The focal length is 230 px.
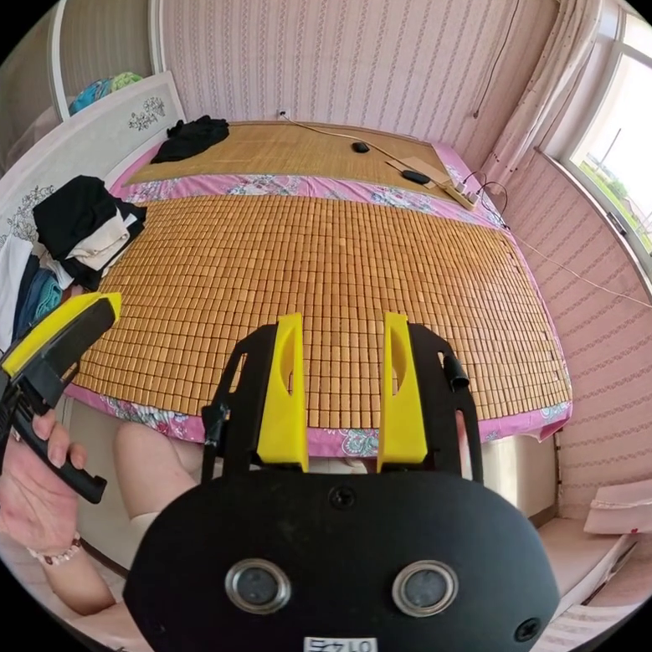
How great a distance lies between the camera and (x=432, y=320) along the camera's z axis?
660 mm

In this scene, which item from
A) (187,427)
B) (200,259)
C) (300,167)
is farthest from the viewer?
(300,167)

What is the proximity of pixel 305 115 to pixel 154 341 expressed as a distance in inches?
70.22

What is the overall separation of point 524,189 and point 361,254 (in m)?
1.625

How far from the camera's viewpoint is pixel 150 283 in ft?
2.189

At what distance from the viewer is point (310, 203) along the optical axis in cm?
87.5

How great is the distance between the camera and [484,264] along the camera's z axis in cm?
79.0

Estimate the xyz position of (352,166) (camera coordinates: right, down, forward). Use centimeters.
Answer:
(12.7, -82.5, 104.7)

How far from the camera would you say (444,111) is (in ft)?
3.762

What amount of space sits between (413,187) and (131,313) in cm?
129.8

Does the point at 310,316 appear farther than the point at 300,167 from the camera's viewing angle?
No

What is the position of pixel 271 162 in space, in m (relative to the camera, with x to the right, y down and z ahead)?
(-0.297, -0.835, 1.032)

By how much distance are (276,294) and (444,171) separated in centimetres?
128.4

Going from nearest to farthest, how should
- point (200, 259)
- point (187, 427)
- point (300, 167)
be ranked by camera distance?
point (187, 427)
point (200, 259)
point (300, 167)

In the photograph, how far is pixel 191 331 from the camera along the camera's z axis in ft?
1.978

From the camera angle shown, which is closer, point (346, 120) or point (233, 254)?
point (233, 254)

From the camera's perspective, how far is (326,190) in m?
0.927

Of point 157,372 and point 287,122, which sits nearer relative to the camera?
point 157,372

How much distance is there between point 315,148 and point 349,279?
3.195 feet

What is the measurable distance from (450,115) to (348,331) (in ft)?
6.132

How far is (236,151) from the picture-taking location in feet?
3.603

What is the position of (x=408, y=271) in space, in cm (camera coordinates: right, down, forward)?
(27.6, -18.1, 74.2)

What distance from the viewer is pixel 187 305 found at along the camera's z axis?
2.098 ft
